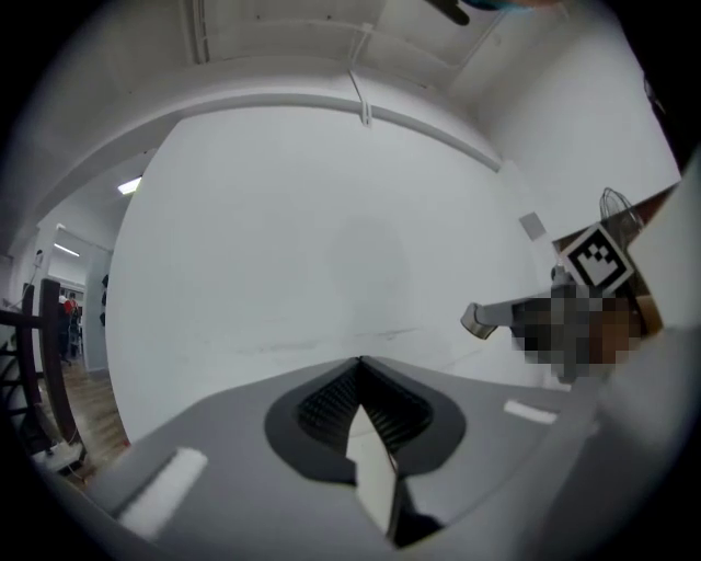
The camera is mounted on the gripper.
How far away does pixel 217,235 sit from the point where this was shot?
386 mm.
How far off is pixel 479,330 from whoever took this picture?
182 mm.
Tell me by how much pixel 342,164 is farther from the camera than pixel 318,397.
476 mm.
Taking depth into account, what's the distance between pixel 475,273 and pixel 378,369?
723 mm.
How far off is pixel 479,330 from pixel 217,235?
618 mm.
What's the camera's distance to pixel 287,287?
409 mm.
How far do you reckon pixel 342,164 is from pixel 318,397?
677 mm.
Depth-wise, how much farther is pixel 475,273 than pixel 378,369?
509 mm.
